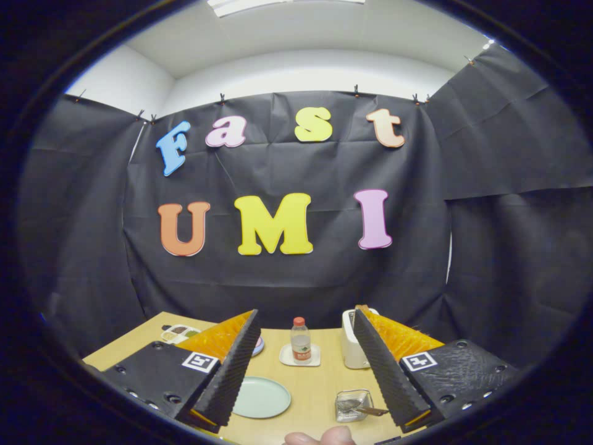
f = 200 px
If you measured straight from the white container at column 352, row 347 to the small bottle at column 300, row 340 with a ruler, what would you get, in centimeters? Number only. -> 14.4
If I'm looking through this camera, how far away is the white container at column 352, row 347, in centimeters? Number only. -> 41.6
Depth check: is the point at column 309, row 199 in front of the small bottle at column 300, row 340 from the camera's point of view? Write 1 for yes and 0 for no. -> 0
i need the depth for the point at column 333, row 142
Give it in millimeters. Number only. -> 857
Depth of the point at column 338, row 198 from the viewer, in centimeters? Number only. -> 85.3
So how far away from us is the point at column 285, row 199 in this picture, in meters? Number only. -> 0.863
